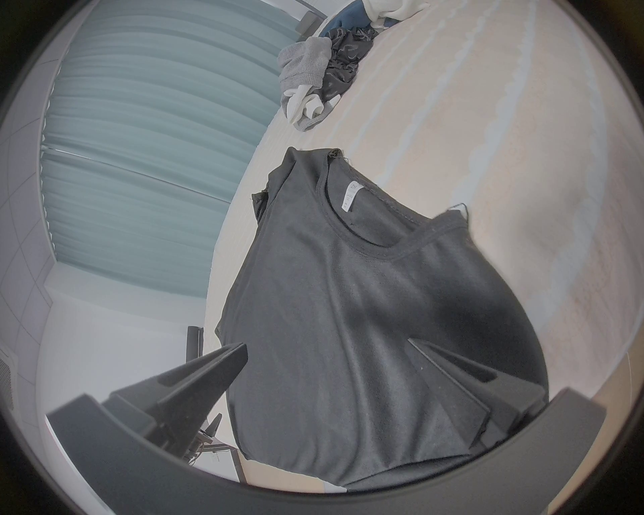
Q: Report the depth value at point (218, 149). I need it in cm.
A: ~117 cm
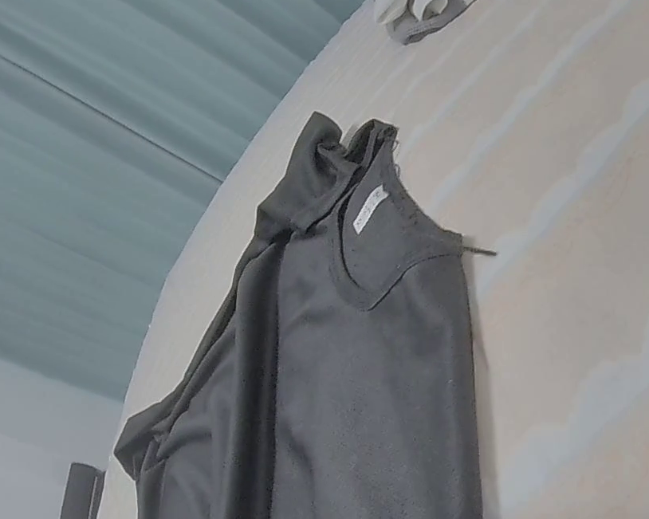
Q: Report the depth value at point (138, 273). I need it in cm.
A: ~209 cm
